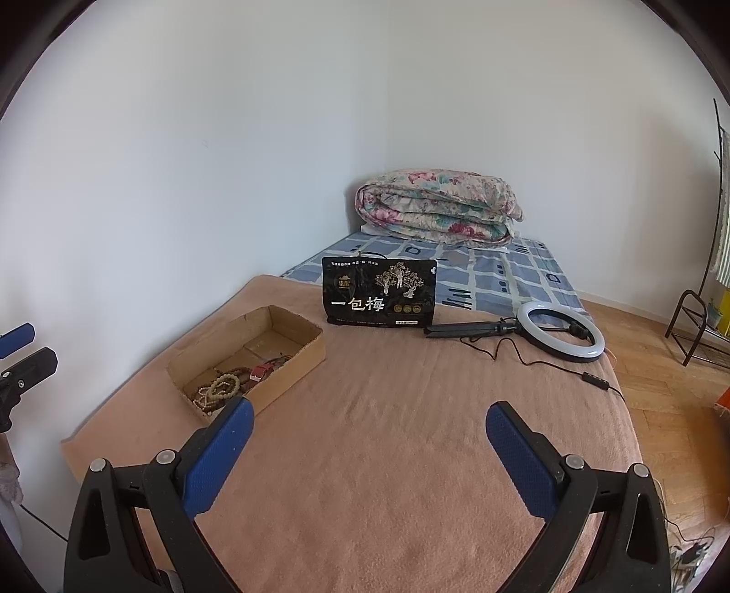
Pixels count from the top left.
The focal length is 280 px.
How far away does the blue checked mattress at (502,274) sit from the point where this was shot? Roughly is fine.
Answer:
36 in
How far away does the black printed bag at (379,292) sit from the point where this was shot? Roughly is fine.
Answer:
23 in
How far away does the folded floral quilt at (438,205) sit from the point where this was shot? Roughly is fine.
Answer:
44 in
How far away does the spot at pixel (331,386) sit from the point where this was shot? Roughly is fine.
Answer:
18 in
How far away does the spot at pixel (370,504) sit from the point where this was shot? Roughly is fine.
Answer:
11 in
How far away does the spot at pixel (416,541) sit from the point where this was shot? Roughly is fine.
Answer:
9 in
Which of the spot at pixel (334,455) or the spot at pixel (487,488) is the shorter distance from the camera?
Answer:
The spot at pixel (487,488)
Taking depth into account, what's the distance between the blue checked mattress at (502,274) and the black printed bag at (379,292)? Roughly is fine.
Answer:
23 in
